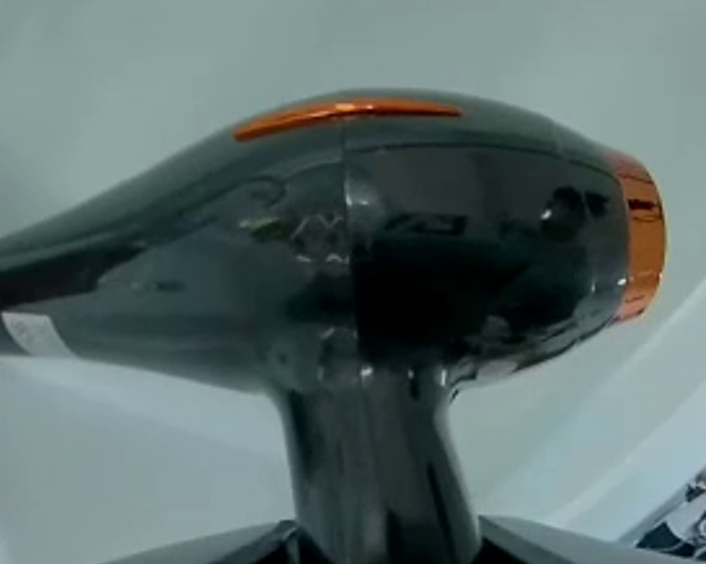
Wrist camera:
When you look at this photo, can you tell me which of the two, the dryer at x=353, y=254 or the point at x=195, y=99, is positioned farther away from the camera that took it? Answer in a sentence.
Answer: Comparing the point at x=195, y=99 and the dryer at x=353, y=254, the more distant object is the point at x=195, y=99.
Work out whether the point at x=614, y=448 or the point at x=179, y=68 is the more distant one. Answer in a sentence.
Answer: As for the point at x=614, y=448 and the point at x=179, y=68, the farther away is the point at x=614, y=448.
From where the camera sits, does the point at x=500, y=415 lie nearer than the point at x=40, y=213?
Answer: nope
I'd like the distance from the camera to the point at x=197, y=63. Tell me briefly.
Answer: The point at x=197, y=63 is at a depth of 302 mm.
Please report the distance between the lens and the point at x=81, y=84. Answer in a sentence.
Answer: The point at x=81, y=84 appears at a camera distance of 277 mm.
